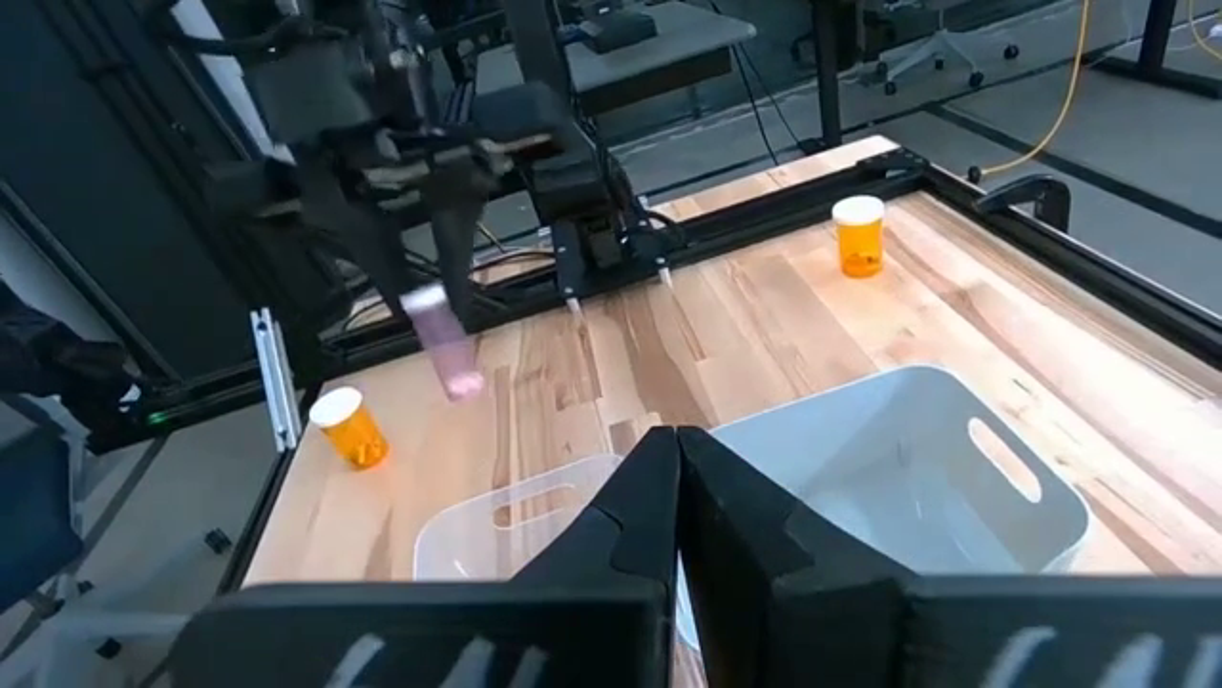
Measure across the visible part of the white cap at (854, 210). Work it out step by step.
Actual span ~ 4.4 cm
Edges: (833, 210), (883, 210)
Span in pixels = 883 - 833 = 50 px
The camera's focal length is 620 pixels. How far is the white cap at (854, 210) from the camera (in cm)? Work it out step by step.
Depth = focal length * actual span / span in pixels = 620 * 4.4 / 50 = 54.6 cm
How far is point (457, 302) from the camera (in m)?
0.318
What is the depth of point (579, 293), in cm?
69.2
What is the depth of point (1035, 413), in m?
0.420
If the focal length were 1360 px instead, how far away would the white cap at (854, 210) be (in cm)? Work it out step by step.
Depth = focal length * actual span / span in pixels = 1360 * 4.4 / 50 = 119.7 cm
